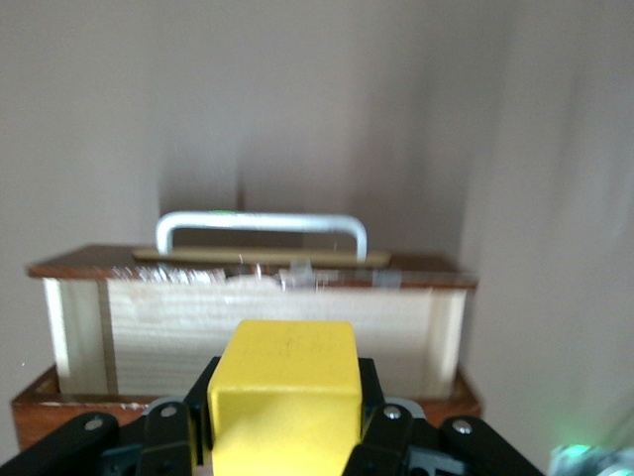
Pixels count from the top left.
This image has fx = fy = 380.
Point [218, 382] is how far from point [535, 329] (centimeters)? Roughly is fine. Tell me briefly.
The direct distance between point [535, 329] and point [218, 382] works out to 49 centimeters.
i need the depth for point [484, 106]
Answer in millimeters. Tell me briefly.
The depth of point [484, 106] is 428 millimeters.
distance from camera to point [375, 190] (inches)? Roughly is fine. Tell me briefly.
From the viewpoint of this photo, point [375, 190] is 18 inches away.
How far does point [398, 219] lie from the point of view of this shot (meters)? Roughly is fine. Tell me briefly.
From the viewpoint of this photo, point [398, 219] is 0.46 meters away.
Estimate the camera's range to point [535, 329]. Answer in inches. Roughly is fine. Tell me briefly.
The z-distance from the camera to point [535, 329] is 20 inches.
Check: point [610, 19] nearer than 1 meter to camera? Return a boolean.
True
